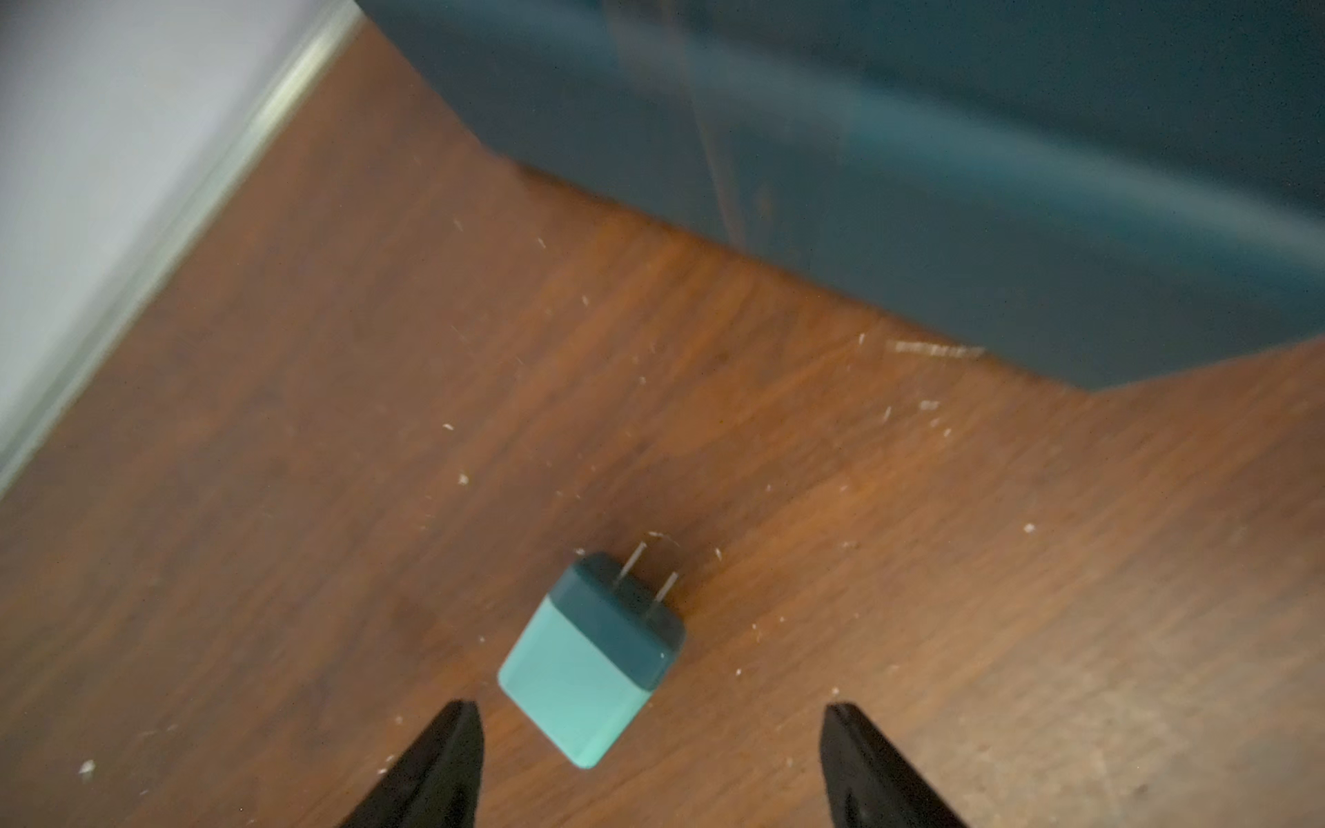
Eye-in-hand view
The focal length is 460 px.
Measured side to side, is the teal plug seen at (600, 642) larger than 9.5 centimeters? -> No.
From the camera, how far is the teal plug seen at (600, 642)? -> About 5.2 inches.
